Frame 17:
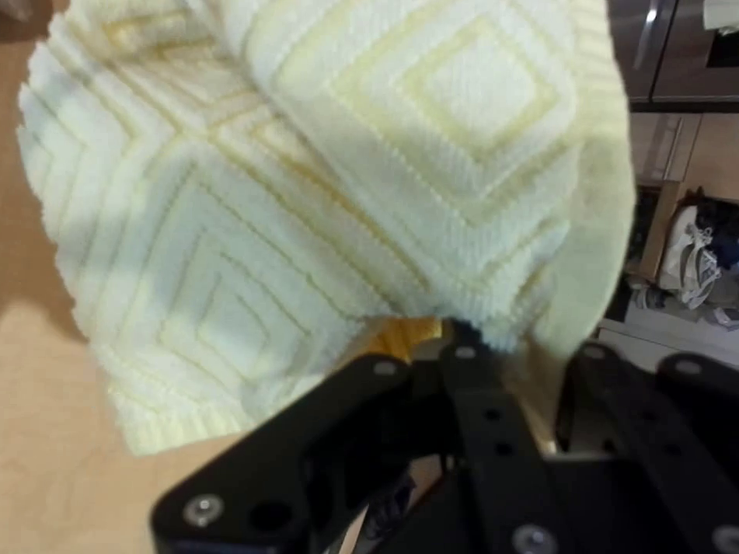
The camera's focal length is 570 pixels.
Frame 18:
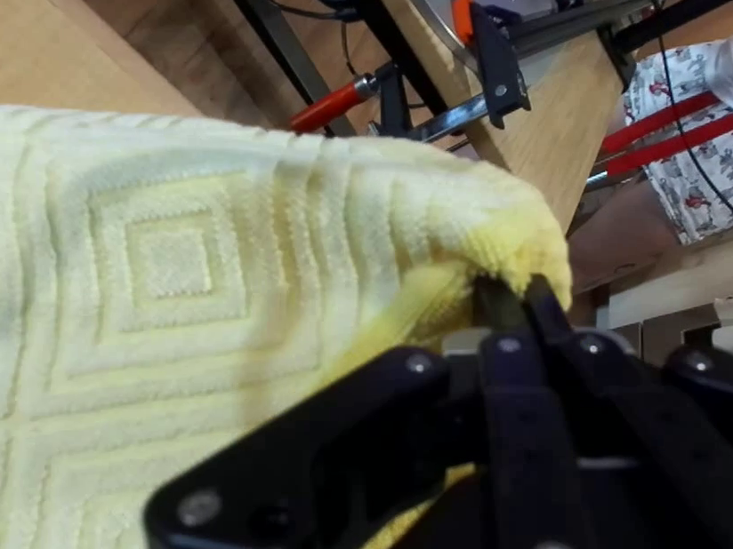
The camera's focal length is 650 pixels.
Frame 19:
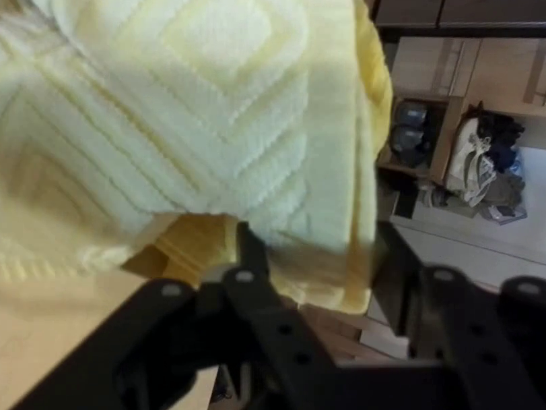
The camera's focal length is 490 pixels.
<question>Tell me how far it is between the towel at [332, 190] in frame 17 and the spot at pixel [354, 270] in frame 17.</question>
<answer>Approx. 19mm.</answer>
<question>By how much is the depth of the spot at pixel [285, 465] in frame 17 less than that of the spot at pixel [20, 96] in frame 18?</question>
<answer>195mm.</answer>
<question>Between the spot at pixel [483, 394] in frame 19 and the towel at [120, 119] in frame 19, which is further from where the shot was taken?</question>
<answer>The towel at [120, 119] in frame 19.</answer>
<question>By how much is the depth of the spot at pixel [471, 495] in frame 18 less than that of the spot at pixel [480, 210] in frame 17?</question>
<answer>33mm.</answer>
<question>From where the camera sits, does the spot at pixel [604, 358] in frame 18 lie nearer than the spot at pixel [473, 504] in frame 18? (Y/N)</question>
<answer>N.</answer>
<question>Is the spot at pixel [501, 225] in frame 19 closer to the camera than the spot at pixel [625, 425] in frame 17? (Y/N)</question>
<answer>N.</answer>
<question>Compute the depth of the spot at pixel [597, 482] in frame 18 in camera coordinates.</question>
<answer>Approx. 93mm.</answer>
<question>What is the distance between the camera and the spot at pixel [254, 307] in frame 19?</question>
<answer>Approx. 111mm.</answer>
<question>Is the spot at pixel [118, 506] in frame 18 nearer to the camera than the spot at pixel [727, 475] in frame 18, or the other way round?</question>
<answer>The spot at pixel [727, 475] in frame 18.</answer>
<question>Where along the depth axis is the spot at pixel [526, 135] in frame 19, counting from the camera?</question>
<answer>Approx. 2094mm.</answer>
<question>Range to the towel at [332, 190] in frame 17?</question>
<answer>Approx. 134mm.</answer>
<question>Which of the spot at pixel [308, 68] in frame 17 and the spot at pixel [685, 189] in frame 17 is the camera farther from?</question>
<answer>The spot at pixel [685, 189] in frame 17.</answer>
